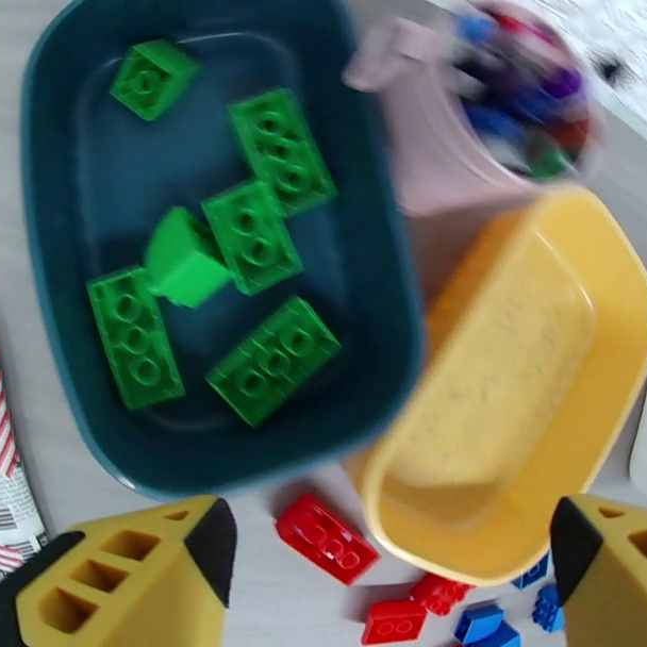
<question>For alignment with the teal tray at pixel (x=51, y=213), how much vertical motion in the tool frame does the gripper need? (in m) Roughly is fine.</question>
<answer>up 0.05 metres</answer>
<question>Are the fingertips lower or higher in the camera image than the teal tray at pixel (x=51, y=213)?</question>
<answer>lower</answer>
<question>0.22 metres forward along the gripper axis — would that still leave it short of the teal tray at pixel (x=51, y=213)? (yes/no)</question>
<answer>no</answer>
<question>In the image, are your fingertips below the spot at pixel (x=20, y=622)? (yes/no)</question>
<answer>no</answer>
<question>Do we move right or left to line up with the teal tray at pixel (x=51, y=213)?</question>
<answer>left</answer>
